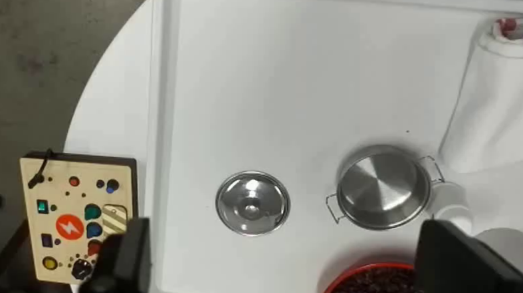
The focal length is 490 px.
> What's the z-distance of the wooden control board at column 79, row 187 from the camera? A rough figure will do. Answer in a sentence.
I'd say 64 cm.
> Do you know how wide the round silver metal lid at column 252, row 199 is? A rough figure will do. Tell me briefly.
About 9 cm, judging by the image.
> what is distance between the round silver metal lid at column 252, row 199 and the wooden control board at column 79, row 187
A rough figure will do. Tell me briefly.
Roughly 23 cm.
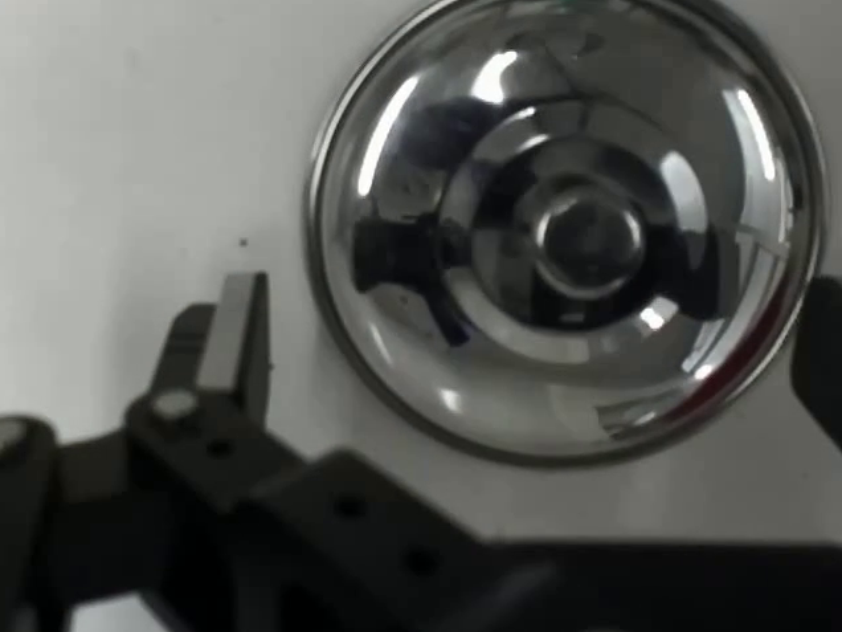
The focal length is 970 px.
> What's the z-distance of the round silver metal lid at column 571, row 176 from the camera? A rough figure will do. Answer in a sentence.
I'd say 17 cm.
